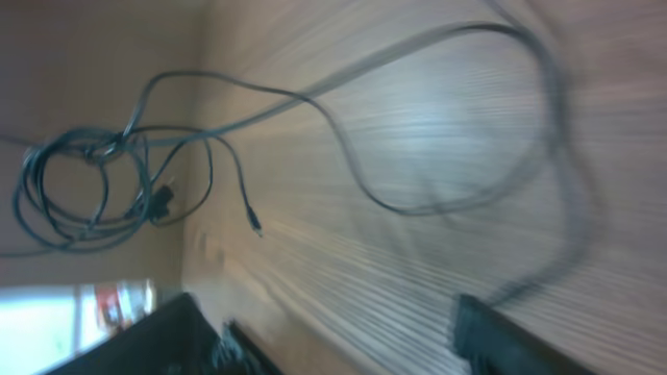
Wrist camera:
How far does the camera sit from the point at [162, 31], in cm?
89.7 cm

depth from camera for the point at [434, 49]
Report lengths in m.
0.303 m

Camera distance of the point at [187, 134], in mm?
953 mm

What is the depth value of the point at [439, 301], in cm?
29.0 cm

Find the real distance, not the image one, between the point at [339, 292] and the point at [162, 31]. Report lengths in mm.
867 mm

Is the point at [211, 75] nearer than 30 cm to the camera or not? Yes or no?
no

